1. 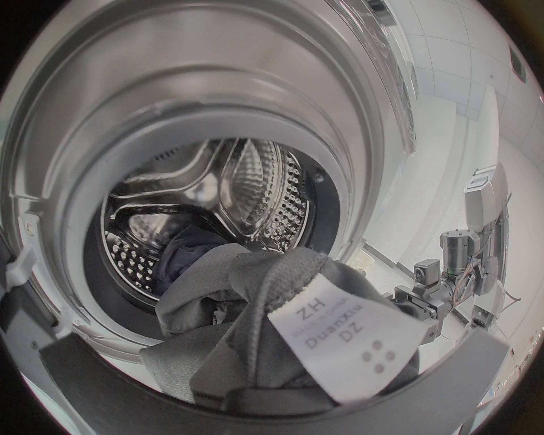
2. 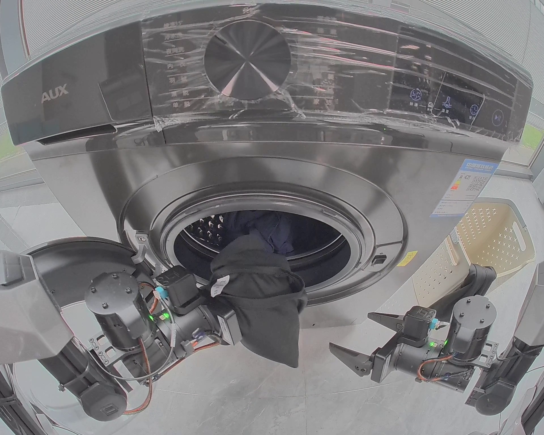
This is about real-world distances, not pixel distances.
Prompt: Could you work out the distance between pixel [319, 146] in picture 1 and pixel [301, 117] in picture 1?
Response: 1 in.

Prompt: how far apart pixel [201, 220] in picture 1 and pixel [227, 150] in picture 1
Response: 8 in.

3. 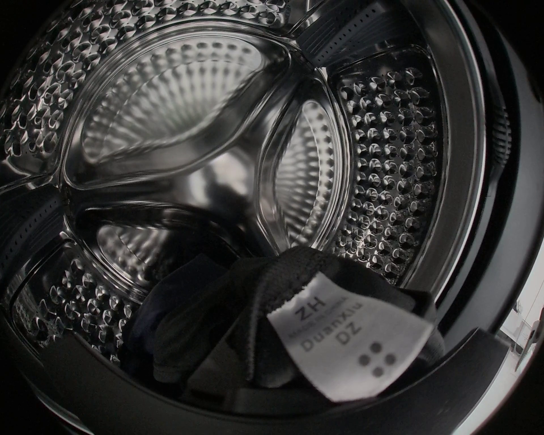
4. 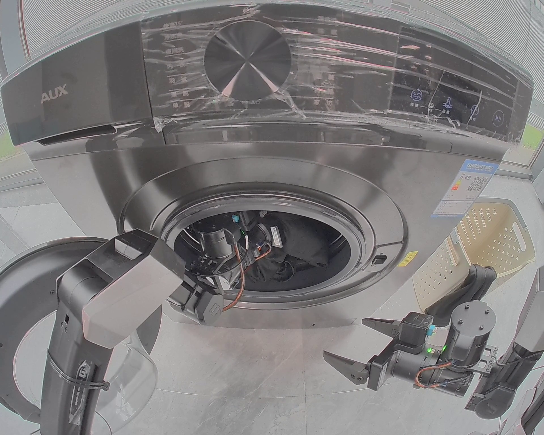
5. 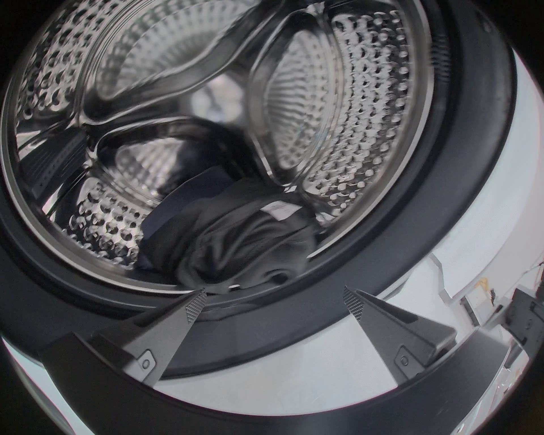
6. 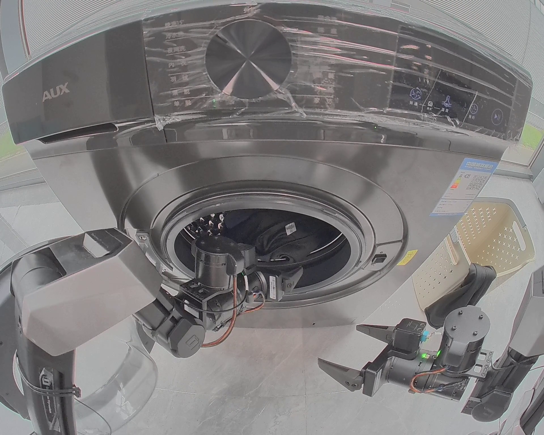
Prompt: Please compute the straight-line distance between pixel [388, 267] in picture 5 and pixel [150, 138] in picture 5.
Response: 14 in.

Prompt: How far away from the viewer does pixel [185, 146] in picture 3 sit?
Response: 6 in.

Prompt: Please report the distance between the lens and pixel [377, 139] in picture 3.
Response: 8 in.

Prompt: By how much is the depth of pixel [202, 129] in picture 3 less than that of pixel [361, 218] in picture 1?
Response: 3 in.

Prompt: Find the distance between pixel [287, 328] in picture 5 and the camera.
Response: 5 in.

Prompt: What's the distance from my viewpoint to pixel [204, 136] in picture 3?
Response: 6 in.

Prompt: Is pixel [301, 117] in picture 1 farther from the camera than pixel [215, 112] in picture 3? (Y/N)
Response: N.

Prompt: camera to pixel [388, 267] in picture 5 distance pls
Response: 4 in.

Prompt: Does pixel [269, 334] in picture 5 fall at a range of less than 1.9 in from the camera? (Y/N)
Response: N.

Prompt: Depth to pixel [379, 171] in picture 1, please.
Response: 7 in.

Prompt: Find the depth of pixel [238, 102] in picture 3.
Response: 6 in.

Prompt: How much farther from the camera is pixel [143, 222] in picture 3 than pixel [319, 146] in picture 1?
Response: 2 in.

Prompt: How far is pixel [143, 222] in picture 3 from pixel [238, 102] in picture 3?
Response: 8 in.

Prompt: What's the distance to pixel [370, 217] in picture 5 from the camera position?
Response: 6 in.

